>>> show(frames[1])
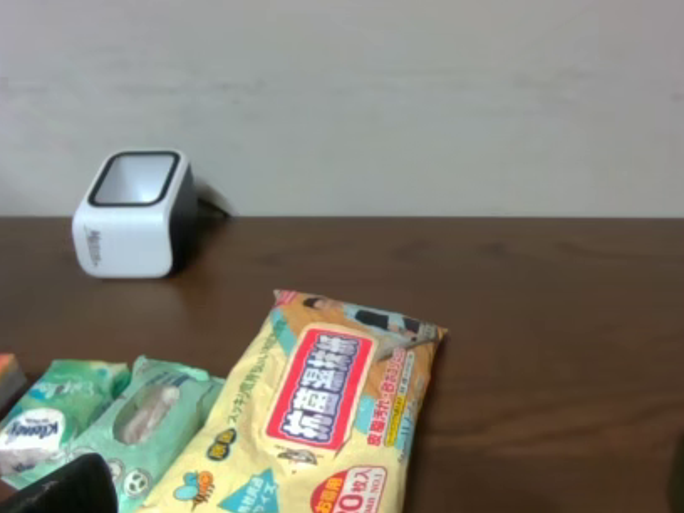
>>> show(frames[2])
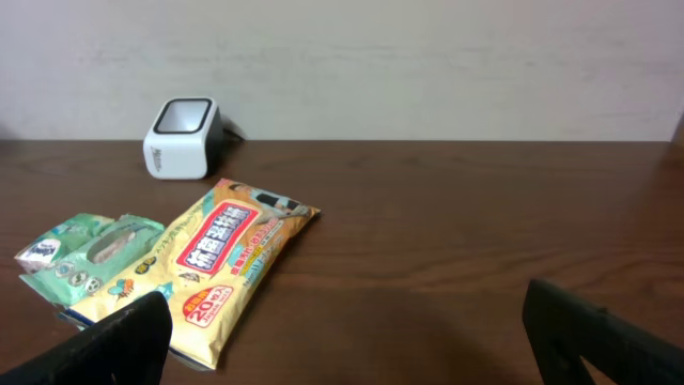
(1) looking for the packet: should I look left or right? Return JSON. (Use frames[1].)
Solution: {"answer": "left"}
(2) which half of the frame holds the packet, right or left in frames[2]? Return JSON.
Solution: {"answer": "left"}
